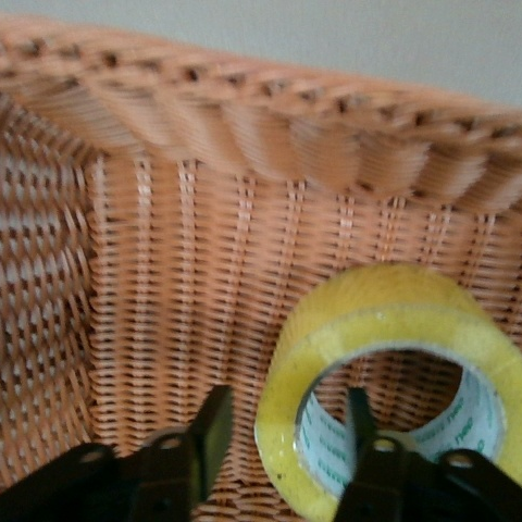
[request] Give the straight-line distance between the tape at (398,315) and the tool tip. Report lengths in cm. Leave out the unit.
[reply] 6.1
